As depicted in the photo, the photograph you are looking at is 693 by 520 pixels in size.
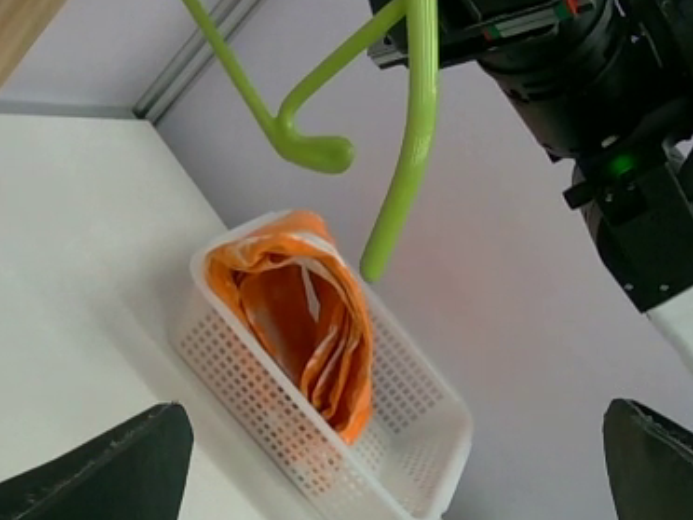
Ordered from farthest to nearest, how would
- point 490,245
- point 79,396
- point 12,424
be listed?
point 490,245 > point 79,396 > point 12,424

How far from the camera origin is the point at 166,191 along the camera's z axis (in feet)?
2.996

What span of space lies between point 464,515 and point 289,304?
0.390 meters

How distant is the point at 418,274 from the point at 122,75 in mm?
443

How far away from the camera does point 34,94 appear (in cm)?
85.6

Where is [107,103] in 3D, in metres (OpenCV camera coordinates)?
(-0.304, -0.197, 0.965)

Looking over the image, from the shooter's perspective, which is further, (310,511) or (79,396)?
(310,511)

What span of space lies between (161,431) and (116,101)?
914mm

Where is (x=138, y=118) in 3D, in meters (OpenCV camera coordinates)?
(-0.281, -0.191, 1.028)

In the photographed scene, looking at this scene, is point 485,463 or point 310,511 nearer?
point 310,511

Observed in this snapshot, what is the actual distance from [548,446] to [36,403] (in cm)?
57.9

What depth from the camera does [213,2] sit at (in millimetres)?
926

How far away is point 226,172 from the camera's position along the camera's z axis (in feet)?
3.303

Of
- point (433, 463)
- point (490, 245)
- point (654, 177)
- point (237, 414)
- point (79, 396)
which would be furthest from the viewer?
point (490, 245)

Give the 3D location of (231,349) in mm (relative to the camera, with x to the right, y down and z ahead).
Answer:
(-106, 84, 684)

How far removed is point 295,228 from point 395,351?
0.209m

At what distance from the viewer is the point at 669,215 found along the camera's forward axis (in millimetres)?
320

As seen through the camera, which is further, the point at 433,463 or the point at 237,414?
the point at 433,463

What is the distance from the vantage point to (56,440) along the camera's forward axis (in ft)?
1.885

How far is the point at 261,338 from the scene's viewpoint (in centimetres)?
72.3

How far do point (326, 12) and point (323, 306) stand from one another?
38.5cm

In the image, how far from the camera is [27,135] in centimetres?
79.6

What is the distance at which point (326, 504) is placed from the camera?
716 millimetres
